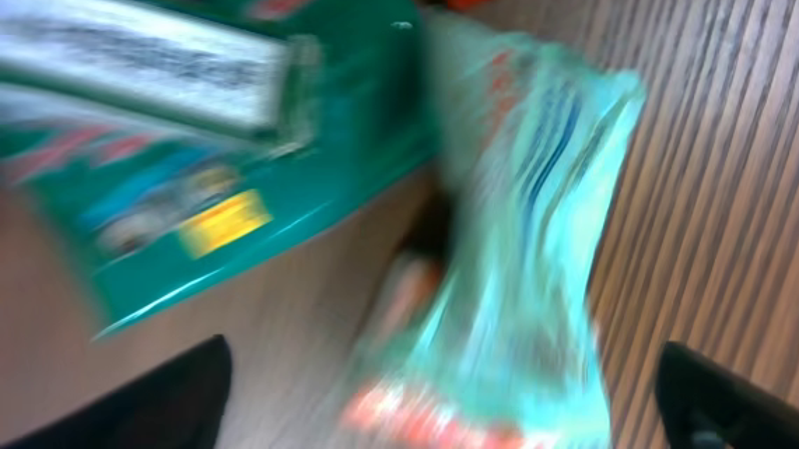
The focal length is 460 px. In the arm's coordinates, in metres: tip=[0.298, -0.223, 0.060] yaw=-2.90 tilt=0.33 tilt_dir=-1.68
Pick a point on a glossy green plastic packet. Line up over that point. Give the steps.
Glossy green plastic packet: pixel (480, 378)
Going straight down, the gripper lands at: (421, 270)
Error right in the picture ≈ 0.016 m
Error up in the picture ≈ -0.024 m
Picture right, in the arm's axes = (cos(yaw), sin(yaw)) = (cos(-2.90), sin(-2.90)) = (-0.971, -0.239)
Picture up, in the arm's axes = (-sin(yaw), cos(yaw)) = (0.239, -0.971)
Move = error right × picture right + error up × picture up = 0.016 × (-0.971, -0.239) + (-0.024) × (0.239, -0.971) = (-0.021, 0.019) m
Target = tip + move = (0.298, -0.223) + (-0.021, 0.019) = (0.277, -0.204) m
Distance to move = √((-0.021)² + 0.019²) = 0.028 m
Lined up before moving (within 0.02 m)? 0.028 ≥ 0.02, so no
